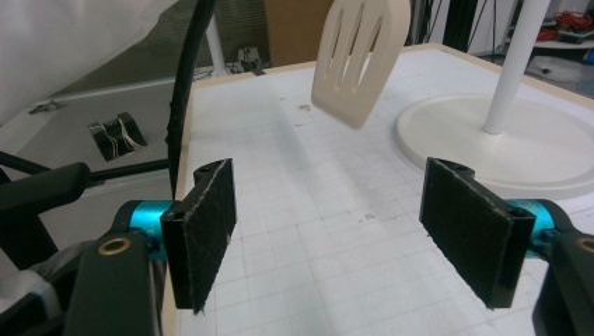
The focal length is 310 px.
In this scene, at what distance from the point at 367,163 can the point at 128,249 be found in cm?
29.1

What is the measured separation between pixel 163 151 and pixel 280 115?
1.424 meters

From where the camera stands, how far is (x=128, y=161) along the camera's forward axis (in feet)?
5.331

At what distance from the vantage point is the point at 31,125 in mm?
2148

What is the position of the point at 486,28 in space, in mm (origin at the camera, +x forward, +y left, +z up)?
(2103, -1323, 968)

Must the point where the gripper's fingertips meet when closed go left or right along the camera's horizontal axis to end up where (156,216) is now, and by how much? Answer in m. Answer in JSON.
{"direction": "left", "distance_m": 0.044}

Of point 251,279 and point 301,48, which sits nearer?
point 251,279

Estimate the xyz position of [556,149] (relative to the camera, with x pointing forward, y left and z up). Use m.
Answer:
(0.302, -0.260, 0.018)

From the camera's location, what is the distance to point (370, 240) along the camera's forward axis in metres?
0.243

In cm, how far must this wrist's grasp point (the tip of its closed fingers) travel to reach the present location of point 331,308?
12.3

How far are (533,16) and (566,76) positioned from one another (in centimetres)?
243.1

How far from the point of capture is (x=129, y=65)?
2496mm

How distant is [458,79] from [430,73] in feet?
0.158

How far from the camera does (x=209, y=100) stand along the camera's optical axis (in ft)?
1.686

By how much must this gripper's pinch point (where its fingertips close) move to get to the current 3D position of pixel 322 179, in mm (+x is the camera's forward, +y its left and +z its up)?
(199, -18, -6)

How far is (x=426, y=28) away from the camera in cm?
126.5

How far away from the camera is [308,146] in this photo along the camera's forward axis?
36.6 centimetres

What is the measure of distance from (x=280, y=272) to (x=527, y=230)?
0.601ft

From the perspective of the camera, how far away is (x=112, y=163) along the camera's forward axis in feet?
5.350

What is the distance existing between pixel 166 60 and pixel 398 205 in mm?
2723

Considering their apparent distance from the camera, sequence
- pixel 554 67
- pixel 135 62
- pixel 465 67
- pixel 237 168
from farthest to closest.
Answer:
pixel 135 62 > pixel 554 67 > pixel 465 67 > pixel 237 168

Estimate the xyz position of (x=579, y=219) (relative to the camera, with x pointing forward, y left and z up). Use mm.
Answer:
(243, -227, -41)

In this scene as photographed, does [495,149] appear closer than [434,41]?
Yes

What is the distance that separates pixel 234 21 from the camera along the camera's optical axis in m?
2.171

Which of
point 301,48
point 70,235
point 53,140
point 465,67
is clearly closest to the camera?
point 465,67

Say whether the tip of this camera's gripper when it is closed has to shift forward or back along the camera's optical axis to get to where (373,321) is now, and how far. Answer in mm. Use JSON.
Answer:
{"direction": "forward", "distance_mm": 78}

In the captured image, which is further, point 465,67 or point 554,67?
point 554,67
